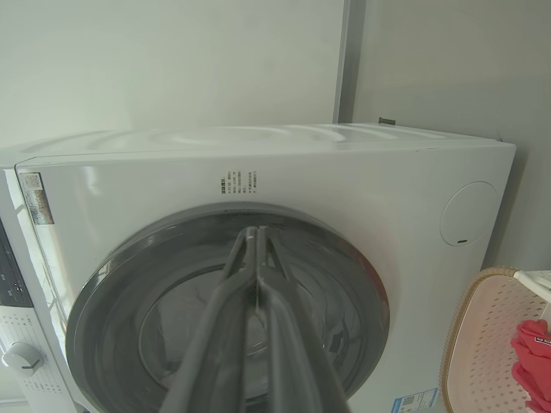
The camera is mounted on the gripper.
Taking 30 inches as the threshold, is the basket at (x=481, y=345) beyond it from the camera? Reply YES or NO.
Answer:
NO
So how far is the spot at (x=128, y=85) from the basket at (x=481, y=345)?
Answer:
about 1049 millimetres
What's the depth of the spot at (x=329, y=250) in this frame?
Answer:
about 404 millimetres
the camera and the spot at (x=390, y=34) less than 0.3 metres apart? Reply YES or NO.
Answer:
NO
